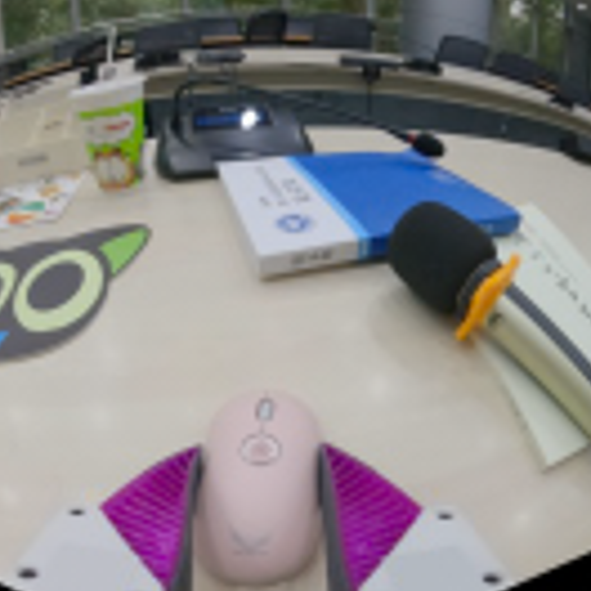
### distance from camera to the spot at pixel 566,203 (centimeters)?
52.0 cm

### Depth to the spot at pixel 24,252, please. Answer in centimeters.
32.8 cm

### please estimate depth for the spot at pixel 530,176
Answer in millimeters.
587 mm

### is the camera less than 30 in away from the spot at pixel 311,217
yes

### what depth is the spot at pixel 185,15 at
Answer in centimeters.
372.2 cm

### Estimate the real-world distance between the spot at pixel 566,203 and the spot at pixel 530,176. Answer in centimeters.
9.4 cm

